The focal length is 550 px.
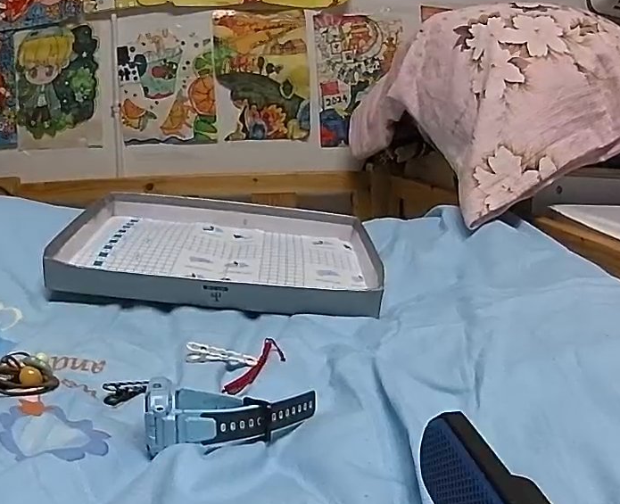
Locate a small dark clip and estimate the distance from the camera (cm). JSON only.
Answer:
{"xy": [125, 392], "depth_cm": 35.6}

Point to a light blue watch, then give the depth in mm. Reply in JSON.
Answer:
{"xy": [221, 415], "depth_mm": 301}

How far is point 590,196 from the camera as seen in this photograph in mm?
792

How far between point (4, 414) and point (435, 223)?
2.056ft

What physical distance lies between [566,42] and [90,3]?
121.6 cm

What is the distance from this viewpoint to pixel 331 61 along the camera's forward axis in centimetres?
146.4

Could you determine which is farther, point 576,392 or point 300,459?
point 576,392

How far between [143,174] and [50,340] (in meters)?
1.09

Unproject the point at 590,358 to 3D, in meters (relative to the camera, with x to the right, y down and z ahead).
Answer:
(0.196, 0.069, 0.338)

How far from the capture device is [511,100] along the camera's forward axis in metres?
0.74

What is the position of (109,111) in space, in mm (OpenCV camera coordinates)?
(-541, -392, 1411)

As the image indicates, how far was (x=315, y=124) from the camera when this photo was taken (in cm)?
149.5

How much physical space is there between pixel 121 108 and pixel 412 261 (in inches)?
42.25

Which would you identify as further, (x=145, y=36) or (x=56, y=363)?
(x=145, y=36)

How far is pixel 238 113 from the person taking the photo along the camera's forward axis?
57.53 inches

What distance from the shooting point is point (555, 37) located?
0.78 meters

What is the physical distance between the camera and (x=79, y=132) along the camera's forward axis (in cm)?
141.1

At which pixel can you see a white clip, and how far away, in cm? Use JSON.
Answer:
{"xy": [208, 352], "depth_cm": 43.0}

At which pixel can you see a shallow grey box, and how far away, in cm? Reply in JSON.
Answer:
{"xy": [214, 294], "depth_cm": 52.3}

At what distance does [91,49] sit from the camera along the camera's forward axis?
4.478ft

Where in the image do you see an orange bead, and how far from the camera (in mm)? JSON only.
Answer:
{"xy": [22, 377], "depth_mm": 360}

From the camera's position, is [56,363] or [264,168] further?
[264,168]
